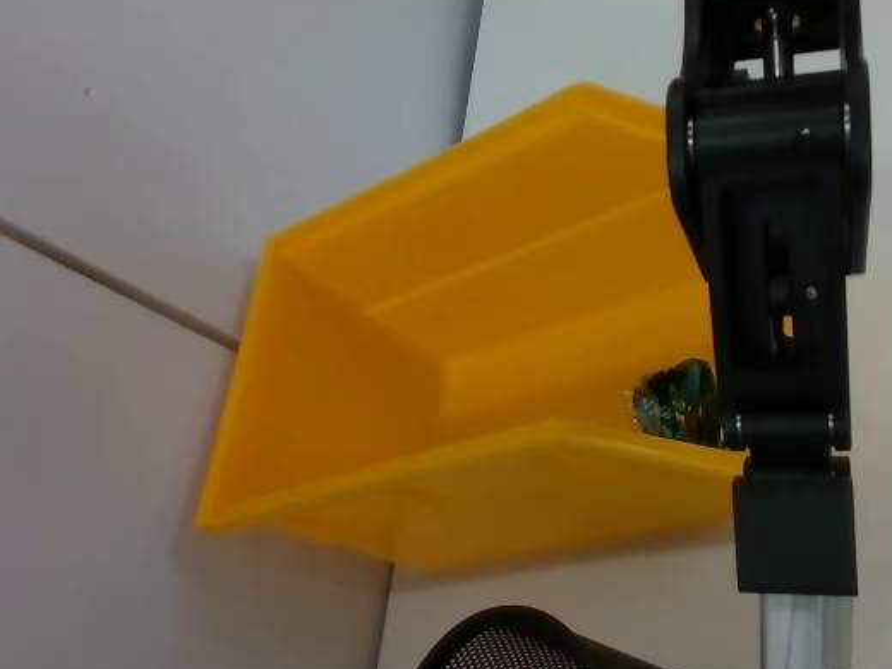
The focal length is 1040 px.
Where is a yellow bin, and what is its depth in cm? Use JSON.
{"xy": [455, 330], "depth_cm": 51.2}
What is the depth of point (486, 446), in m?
0.326
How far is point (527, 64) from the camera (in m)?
0.626
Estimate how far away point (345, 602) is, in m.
0.487
